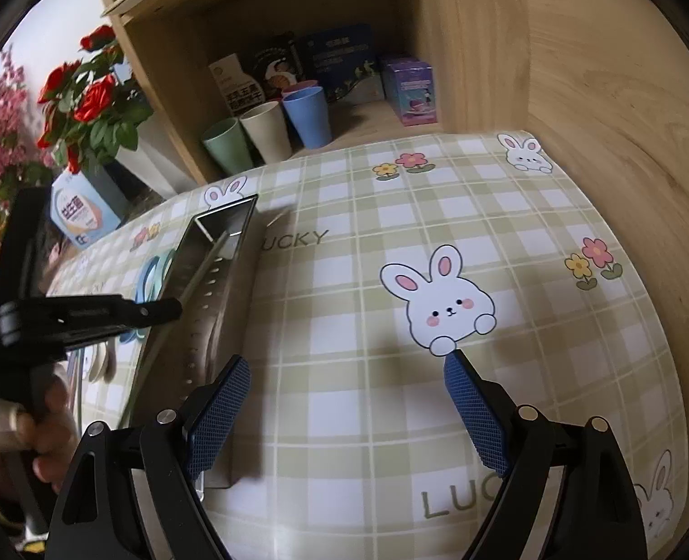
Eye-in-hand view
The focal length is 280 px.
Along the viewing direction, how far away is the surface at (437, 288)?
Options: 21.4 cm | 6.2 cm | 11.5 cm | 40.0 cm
21.4 cm
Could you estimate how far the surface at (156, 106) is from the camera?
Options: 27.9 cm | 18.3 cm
27.9 cm
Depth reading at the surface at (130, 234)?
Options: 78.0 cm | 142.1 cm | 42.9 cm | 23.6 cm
42.9 cm
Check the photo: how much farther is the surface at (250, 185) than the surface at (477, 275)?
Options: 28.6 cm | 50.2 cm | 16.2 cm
16.2 cm
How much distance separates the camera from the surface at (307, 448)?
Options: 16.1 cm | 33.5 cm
16.1 cm
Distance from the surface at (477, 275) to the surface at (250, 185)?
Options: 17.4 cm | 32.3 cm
32.3 cm
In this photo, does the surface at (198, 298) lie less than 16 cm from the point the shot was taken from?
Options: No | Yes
No
